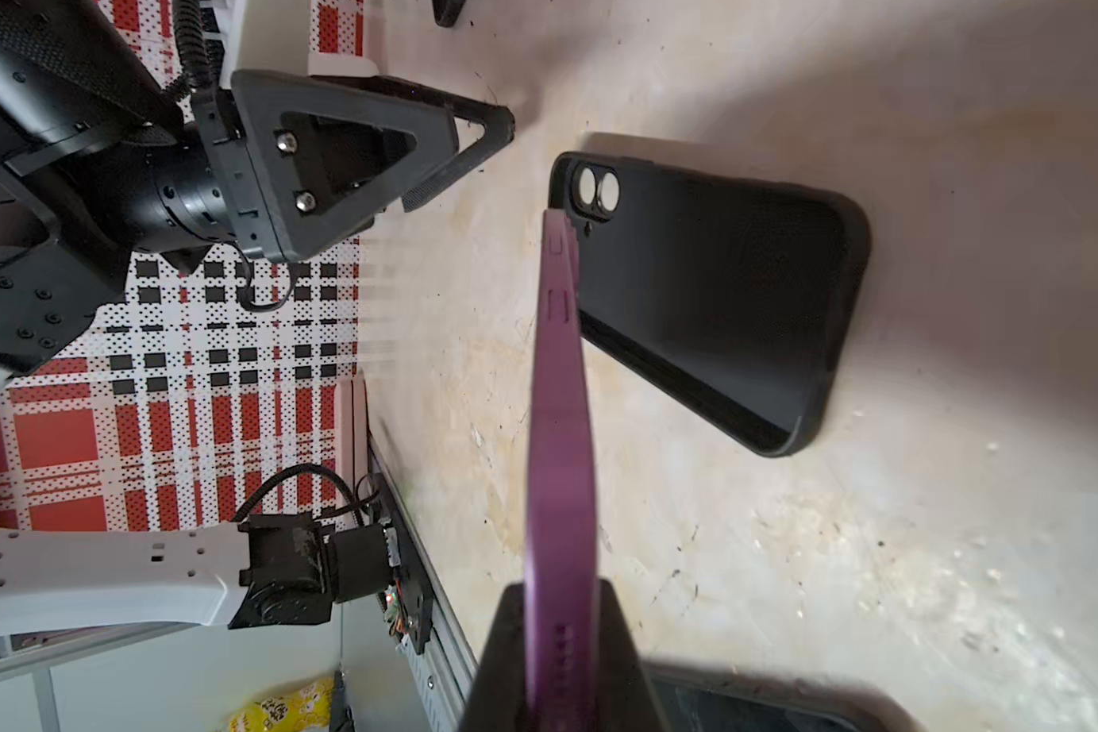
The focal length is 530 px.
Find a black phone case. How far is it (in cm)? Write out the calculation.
Location: (719, 265)
Edges: (678, 400), (716, 177)
Apparent span = √((716 - 678)² + (400 - 177)²) = 226 px
True span ≈ 7.4 cm
Depth = focal length × true span / apparent span = 530 × 7.4 / 226 = 17.4 cm
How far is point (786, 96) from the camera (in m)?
0.157
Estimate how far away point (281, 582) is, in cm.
45.0
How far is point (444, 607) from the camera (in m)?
0.451
